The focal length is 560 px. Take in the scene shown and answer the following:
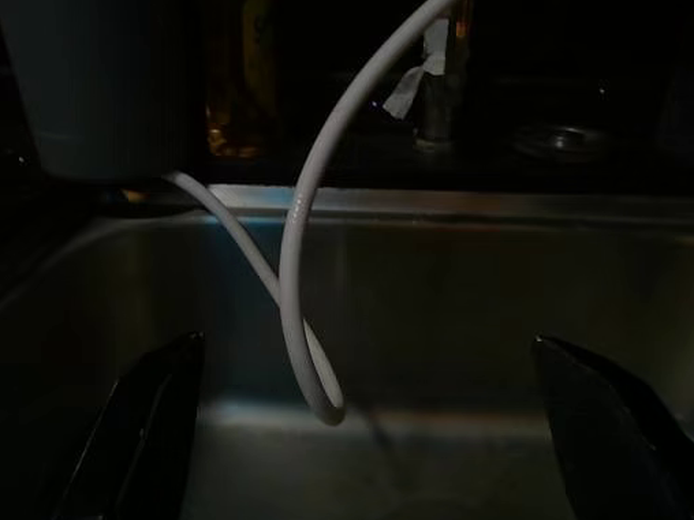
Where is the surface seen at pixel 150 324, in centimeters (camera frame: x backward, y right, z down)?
(-39.6, -14.4, 4.7)

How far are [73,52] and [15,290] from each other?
0.480 ft

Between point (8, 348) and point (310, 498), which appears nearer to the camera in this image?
point (8, 348)

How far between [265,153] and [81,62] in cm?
14.4

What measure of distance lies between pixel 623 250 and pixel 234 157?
0.952ft

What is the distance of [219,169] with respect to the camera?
40.7 cm

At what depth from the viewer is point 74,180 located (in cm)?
37.3

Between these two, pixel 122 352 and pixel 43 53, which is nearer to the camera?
pixel 43 53

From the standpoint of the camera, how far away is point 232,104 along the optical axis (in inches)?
15.79

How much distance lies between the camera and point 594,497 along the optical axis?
3.25 inches

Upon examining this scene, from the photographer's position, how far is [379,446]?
445 millimetres

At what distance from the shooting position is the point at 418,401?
1.501ft

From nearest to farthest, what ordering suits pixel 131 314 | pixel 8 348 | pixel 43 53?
pixel 8 348 → pixel 43 53 → pixel 131 314

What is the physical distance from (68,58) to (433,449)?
1.258 ft

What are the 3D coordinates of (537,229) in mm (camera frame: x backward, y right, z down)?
(-392, 134, -21)

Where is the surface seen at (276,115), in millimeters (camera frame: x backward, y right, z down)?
(-430, -55, -113)

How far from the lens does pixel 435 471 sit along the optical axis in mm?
432

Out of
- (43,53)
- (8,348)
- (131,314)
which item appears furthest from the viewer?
(131,314)

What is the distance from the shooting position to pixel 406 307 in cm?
41.9

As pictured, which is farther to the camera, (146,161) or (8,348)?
(146,161)

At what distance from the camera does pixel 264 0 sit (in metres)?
0.380

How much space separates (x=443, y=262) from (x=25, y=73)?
0.308m

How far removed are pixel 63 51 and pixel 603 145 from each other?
0.384 m
